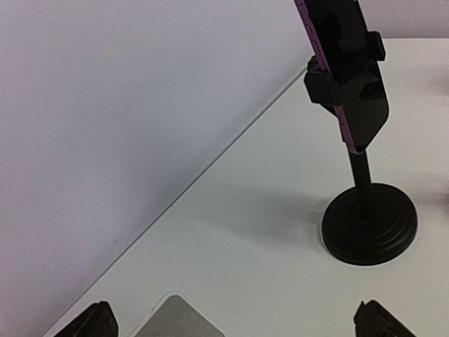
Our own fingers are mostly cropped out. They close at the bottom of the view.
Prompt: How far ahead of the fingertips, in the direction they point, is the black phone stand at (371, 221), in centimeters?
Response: The black phone stand at (371, 221) is 22cm ahead.

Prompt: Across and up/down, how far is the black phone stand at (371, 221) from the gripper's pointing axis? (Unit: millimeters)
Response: Shift 151mm right and 128mm down.

